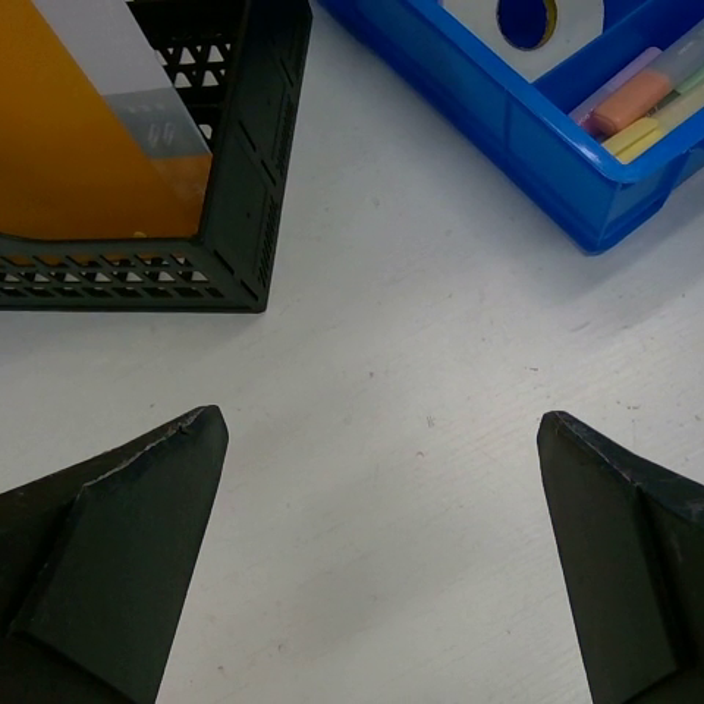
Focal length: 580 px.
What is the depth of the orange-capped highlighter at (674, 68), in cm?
34.8
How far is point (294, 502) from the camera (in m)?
0.323
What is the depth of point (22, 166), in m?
0.302
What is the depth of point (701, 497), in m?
0.087
